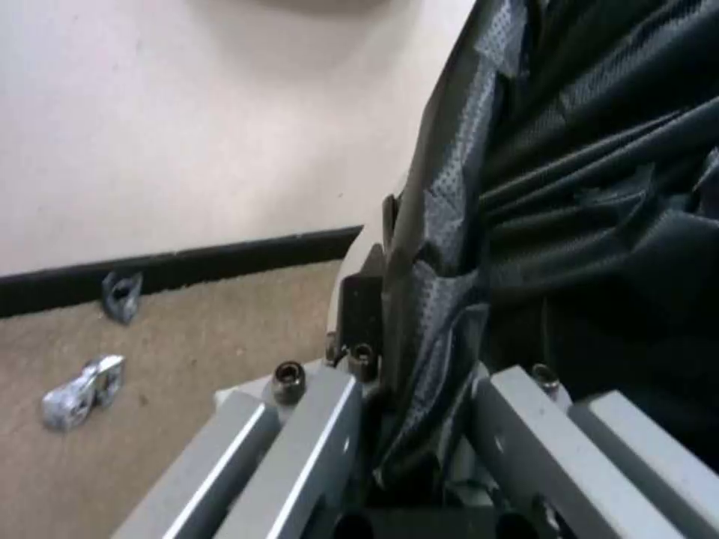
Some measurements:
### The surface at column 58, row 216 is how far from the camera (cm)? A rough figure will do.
Estimated at 45 cm.

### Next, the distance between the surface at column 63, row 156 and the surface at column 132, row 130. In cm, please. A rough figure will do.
My estimate is 8 cm.

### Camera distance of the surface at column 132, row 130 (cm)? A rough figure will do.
Approximately 43 cm.

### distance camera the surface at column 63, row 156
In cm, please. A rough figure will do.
It's about 42 cm away.

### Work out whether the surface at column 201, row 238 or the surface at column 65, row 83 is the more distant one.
That's the surface at column 201, row 238.

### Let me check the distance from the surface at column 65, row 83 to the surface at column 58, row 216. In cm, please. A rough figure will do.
Estimated: 14 cm.

